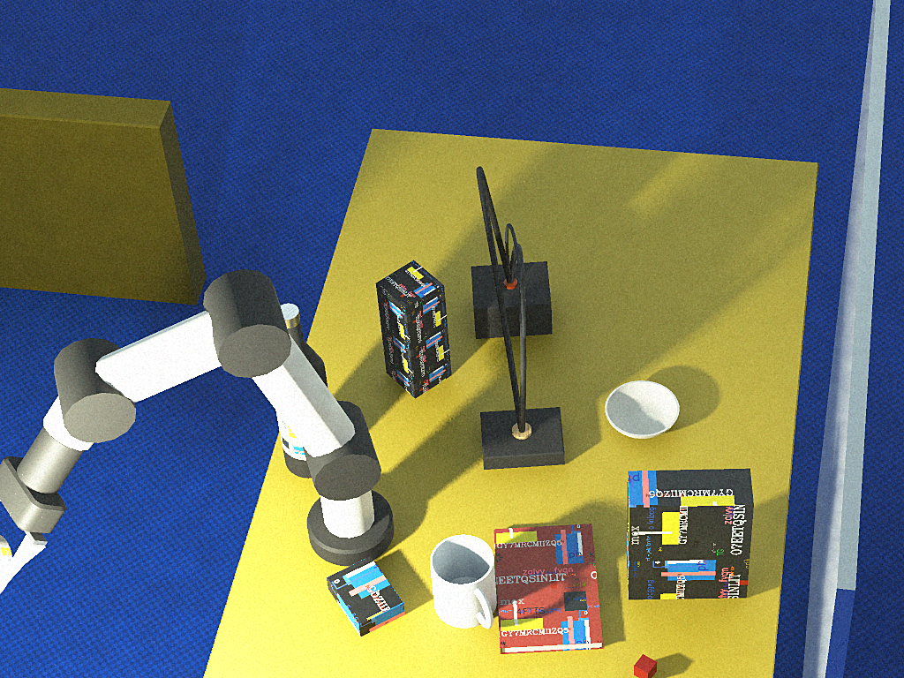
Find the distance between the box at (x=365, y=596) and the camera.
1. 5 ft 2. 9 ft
2.

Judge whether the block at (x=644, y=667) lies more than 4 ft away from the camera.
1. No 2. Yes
2.

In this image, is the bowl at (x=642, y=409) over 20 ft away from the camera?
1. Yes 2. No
2.

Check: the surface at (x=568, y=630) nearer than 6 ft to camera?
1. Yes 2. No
2.

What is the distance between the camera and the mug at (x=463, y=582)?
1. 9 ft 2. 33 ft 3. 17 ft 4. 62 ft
1.

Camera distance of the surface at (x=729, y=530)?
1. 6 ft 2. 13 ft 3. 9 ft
3.

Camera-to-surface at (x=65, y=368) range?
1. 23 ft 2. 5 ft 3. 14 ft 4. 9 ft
4.

